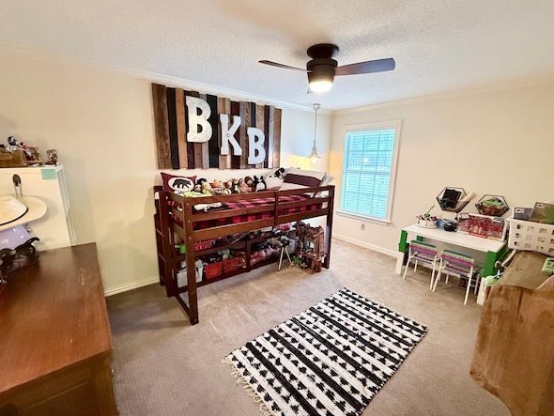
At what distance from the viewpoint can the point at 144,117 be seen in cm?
247

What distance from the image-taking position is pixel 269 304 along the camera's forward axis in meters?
2.43

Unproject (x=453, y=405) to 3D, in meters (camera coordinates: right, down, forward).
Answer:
(1.10, 1.23, 1.48)

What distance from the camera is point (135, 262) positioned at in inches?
105

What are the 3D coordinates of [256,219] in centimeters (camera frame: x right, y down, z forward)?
(-21, 12, 250)

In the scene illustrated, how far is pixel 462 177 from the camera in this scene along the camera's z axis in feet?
9.78

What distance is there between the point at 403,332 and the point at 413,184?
216 cm

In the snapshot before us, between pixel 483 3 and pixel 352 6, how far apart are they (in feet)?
2.21

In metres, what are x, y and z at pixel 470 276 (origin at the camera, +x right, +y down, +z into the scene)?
(2.02, 0.72, 2.48)

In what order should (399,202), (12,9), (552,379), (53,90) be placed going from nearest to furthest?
(552,379), (12,9), (53,90), (399,202)

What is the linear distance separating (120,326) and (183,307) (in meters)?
0.52

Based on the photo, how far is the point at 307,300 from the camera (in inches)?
99.8

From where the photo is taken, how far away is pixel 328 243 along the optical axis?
3228 mm

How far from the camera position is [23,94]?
1928 millimetres

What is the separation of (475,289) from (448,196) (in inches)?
45.1

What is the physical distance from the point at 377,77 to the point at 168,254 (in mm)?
2799

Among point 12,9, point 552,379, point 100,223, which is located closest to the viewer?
point 552,379

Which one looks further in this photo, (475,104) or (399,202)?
(399,202)

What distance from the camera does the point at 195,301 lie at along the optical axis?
6.94 ft

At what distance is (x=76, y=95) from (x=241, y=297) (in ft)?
8.03

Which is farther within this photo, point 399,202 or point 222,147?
point 399,202

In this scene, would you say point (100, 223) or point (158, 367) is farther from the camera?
point (100, 223)

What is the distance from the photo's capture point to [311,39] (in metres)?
1.69
